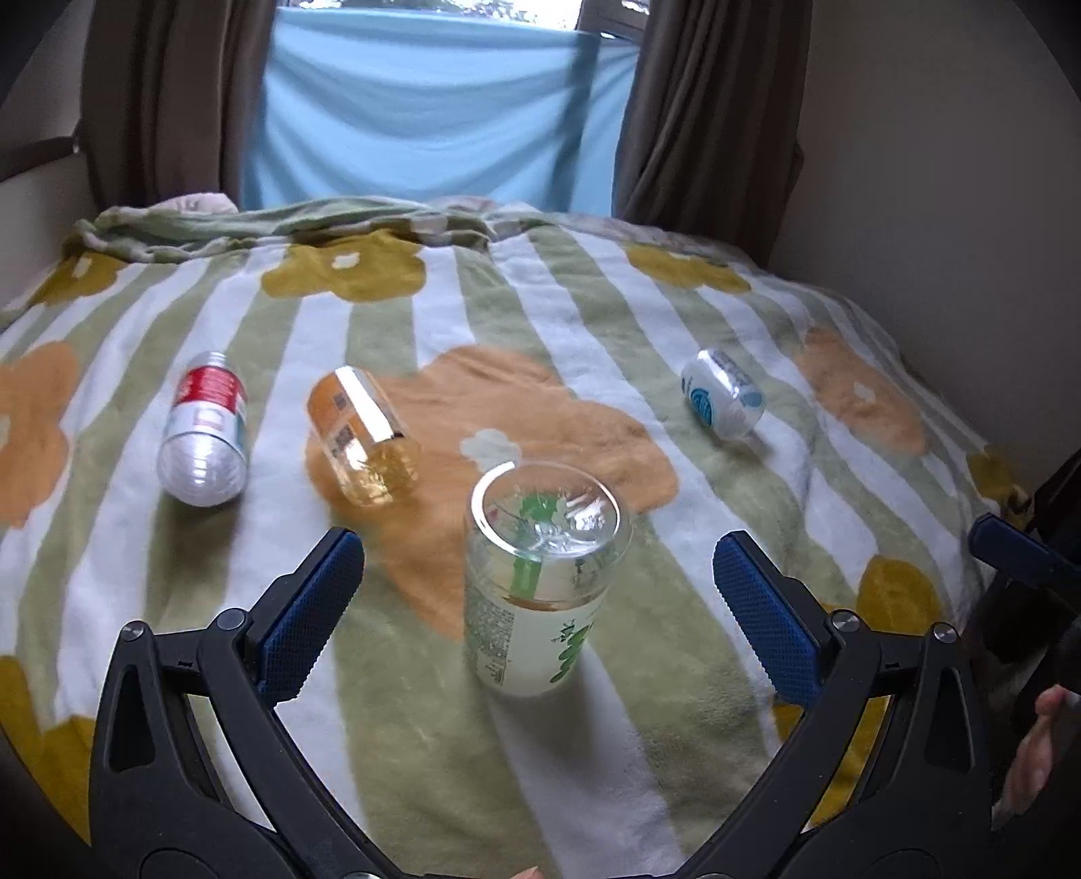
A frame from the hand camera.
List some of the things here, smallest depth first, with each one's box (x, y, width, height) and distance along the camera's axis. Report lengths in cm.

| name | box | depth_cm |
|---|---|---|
| clear plastic cup | [465, 462, 167, 234] | 13.6 |
| clear plastic jar | [157, 352, 91, 155] | 19.3 |
| plastic bottle red label | [164, 366, 82, 89] | 21.3 |
| orange plastic bottle | [308, 366, 112, 140] | 23.4 |

